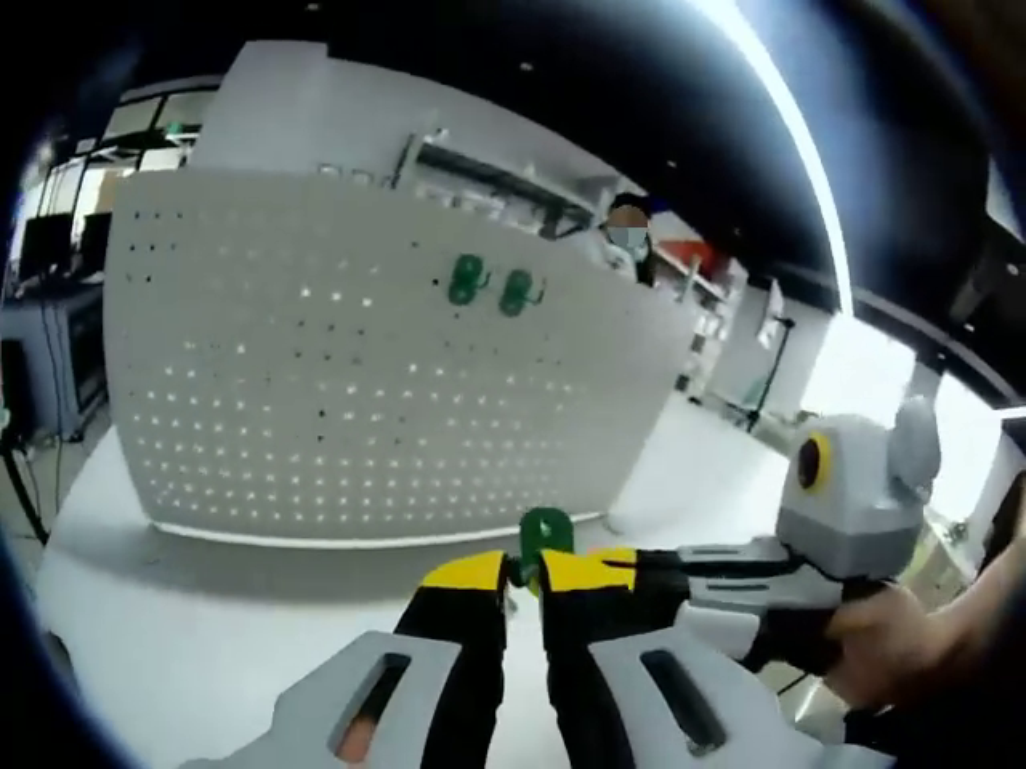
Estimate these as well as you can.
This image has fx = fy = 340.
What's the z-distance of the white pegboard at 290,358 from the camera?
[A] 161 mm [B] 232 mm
B

